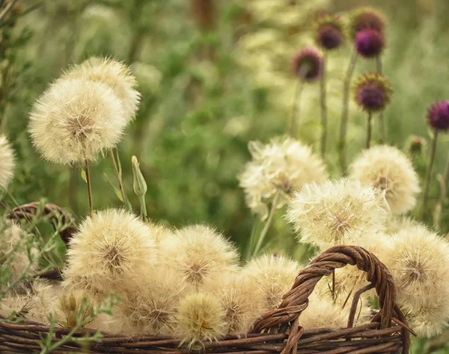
Tell me how long the dandelion seed near (337, 212) is, end to end. In mm, please. Answer: 91 millimeters
How wide is the purple thistle flower near (373, 92) where the fingers would close on it, in mm? Answer: 41 millimeters
The dandelion seed near (337, 212) is how far from the camera, in mm? Answer: 827 millimeters
